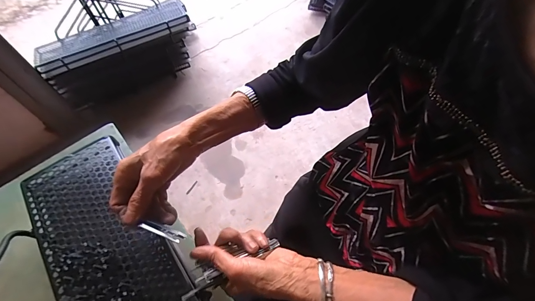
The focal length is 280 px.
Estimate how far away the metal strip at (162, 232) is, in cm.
33.1
